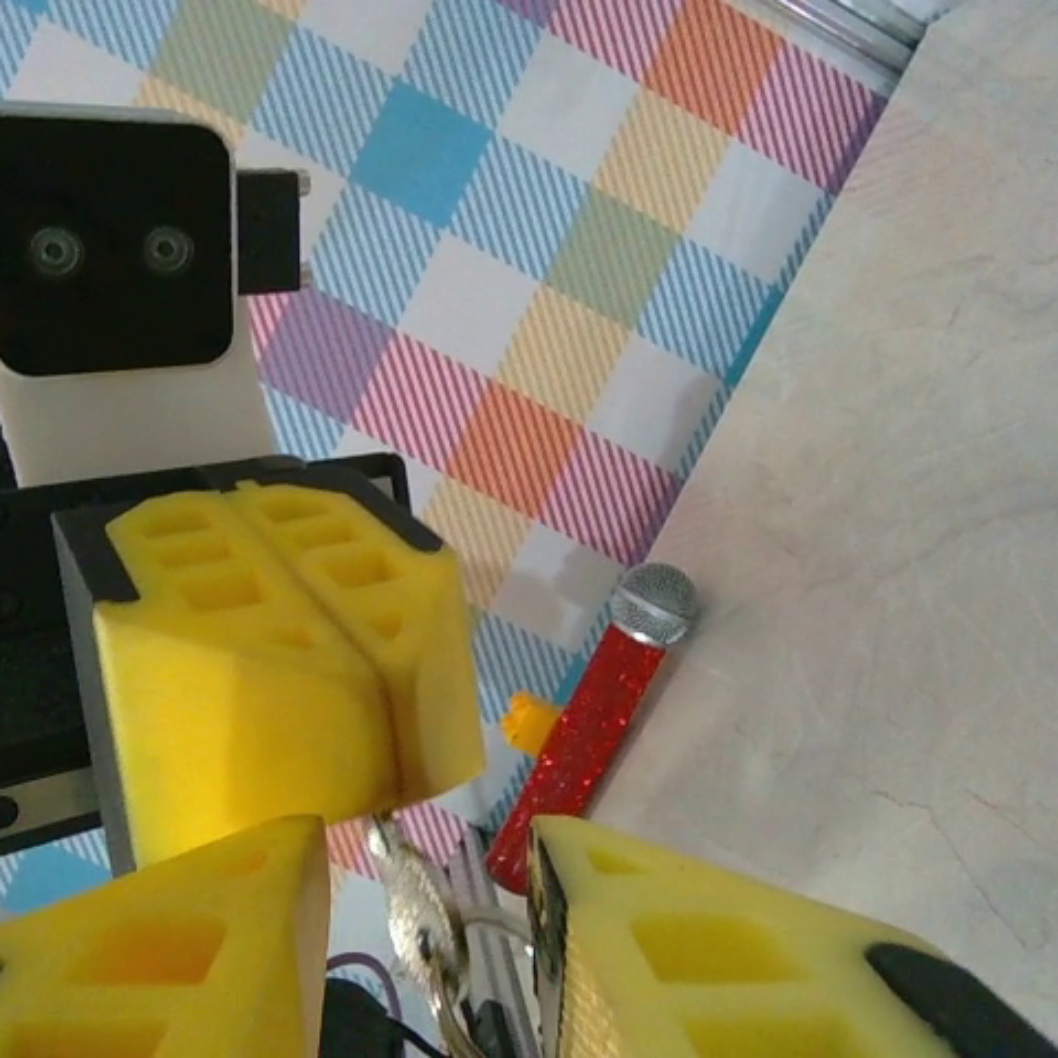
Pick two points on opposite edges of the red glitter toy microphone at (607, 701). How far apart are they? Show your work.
Real size ~ 23.2 cm
Endpoints: (513, 890), (675, 567)
Size in pixels = sqrt((675 - 513)**2 + (890 - 567)**2) = 361 px
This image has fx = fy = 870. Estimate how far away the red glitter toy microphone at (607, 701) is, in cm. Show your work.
Distance from the camera = focal length * real size / size in pixels = 870 * 23.2 / 361 = 55.9 cm
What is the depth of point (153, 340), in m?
0.157
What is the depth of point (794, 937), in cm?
6.5
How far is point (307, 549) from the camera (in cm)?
12.3
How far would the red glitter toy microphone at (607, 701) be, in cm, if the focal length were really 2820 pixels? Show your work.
Distance from the camera = focal length * real size / size in pixels = 2820 * 23.2 / 361 = 181.2 cm
